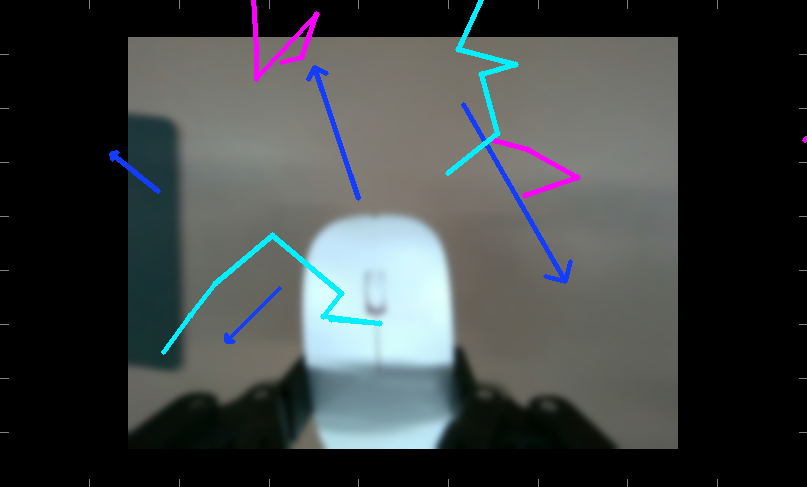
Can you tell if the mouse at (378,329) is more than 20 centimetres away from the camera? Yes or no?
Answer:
No
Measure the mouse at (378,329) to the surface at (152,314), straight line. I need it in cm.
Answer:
Approx. 25.4 centimetres
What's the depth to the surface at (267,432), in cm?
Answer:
Approx. 8.7 centimetres
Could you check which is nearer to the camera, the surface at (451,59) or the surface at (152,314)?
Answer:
The surface at (451,59)
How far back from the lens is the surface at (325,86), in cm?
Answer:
Approx. 24.2 centimetres
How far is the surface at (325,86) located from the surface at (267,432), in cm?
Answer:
Approx. 22.8 centimetres
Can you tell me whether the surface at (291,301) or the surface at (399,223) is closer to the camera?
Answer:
The surface at (399,223)
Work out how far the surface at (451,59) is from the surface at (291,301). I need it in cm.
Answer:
Approx. 22.2 centimetres
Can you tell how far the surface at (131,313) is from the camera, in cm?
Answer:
Approx. 28.0 centimetres
